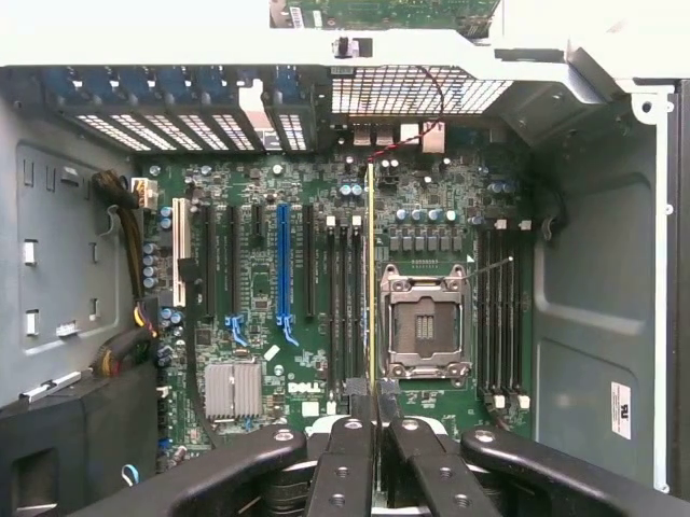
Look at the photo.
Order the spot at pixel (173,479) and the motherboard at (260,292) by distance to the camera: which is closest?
Pretty sure it's the spot at pixel (173,479).
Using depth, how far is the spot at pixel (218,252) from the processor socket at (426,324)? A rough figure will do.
The distance is about 18 centimeters.
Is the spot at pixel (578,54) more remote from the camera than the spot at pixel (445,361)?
No
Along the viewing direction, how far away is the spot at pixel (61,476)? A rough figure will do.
It's roughly 22 centimeters from the lens.
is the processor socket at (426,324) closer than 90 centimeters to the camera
Yes
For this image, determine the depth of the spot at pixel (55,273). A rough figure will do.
Close to 25 centimeters.
